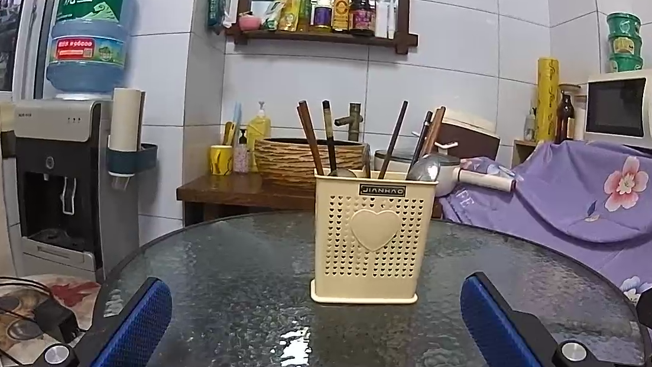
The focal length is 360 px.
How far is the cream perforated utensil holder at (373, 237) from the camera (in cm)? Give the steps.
Real span ≈ 13.2 cm
Opposite edges: (315, 235), (426, 240)
Span in the image = √((426 − 315)² + (240 − 235)²) = 111 px
Distance = focal length × real span ÷ span in the image = 360 × 13.2 ÷ 111 = 42.8 cm
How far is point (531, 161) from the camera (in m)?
1.203
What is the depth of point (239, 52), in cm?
143.2
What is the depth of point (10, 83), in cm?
79.7
